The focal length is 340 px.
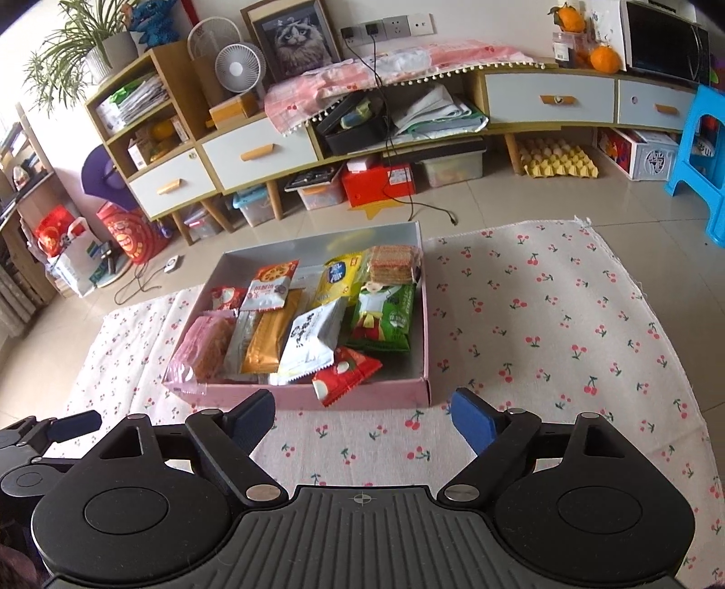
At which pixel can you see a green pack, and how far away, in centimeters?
[385,317], 27.4 centimeters

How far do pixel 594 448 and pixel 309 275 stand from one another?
1.186ft

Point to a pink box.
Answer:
(376,395)

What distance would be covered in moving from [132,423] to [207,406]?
259 millimetres

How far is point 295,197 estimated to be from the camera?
3.987ft

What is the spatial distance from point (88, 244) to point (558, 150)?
2.210 meters

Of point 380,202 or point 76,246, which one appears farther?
point 76,246

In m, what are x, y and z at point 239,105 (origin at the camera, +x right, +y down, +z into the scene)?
(-0.384, -0.639, 0.855)

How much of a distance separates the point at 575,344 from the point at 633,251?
724 millimetres

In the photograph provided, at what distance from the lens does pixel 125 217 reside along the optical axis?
1.189 m

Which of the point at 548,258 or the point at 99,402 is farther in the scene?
the point at 99,402

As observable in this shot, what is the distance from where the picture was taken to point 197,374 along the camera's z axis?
273 mm

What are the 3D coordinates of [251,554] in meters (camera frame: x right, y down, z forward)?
(-0.017, 0.037, 0.040)

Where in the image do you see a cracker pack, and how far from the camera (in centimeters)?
[392, 263], 28.4 centimeters

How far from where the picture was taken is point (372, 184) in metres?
1.045

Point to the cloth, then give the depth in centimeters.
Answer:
(544, 317), 28.3 centimeters

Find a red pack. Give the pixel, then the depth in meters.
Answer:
(345, 374), 0.238 meters

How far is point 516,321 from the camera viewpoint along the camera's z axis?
0.952ft

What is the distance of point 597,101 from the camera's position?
72.4 centimetres

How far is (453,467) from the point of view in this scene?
222 mm

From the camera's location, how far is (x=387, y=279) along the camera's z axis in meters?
0.291
